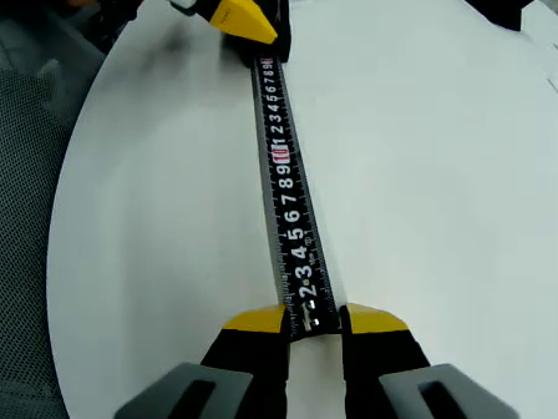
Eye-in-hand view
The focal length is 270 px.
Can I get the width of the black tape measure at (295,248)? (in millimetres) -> roughly 24 mm
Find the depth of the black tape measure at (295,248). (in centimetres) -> 12.7 cm, roughly.
